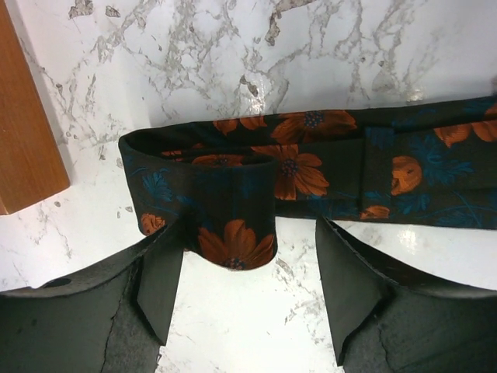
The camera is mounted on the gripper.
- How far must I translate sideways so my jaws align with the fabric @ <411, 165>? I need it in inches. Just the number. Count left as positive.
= -3.1
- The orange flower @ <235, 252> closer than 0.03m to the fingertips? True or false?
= True
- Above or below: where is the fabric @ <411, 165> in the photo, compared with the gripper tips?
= Above
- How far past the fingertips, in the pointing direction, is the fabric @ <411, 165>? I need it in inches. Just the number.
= 0.8
